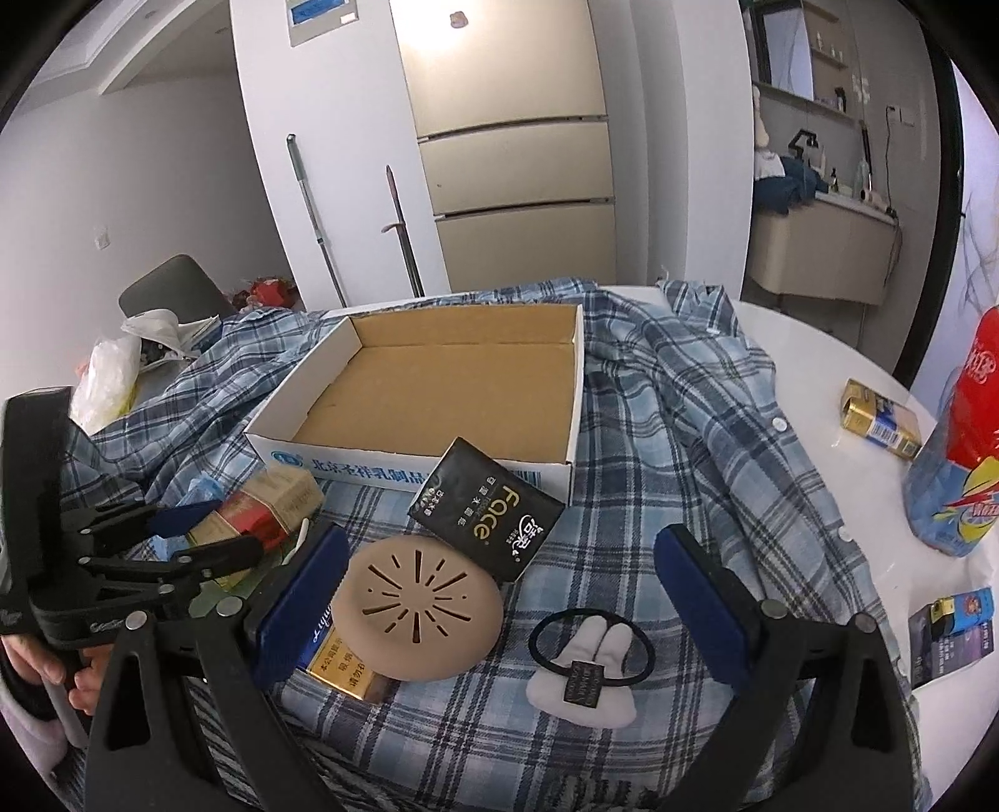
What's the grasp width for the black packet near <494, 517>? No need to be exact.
6 cm
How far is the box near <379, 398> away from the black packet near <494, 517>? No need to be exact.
19 cm
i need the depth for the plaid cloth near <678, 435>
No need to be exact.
24 cm
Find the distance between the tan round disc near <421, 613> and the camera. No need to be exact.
15 cm
